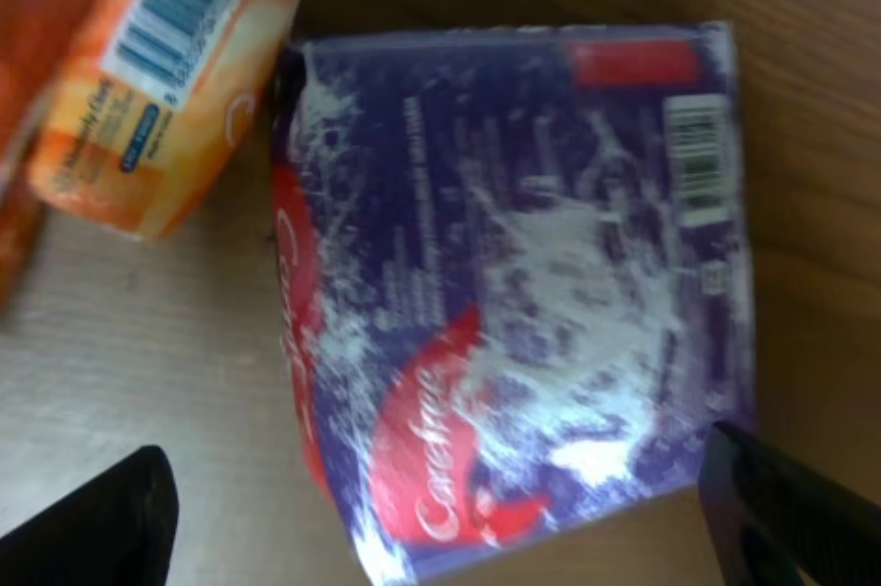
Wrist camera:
If the picture were rotated 90 degrees to the right, would the white barcode label at pixel [695, 112] sit above or below the purple packet at pixel [516, 256]? Return JSON.
Answer: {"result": "below"}
If the white barcode label at pixel [695, 112] and the purple packet at pixel [516, 256] traded places, would the white barcode label at pixel [695, 112] then be on the right or left of the purple packet at pixel [516, 256] in the photo? Return JSON.
Answer: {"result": "left"}
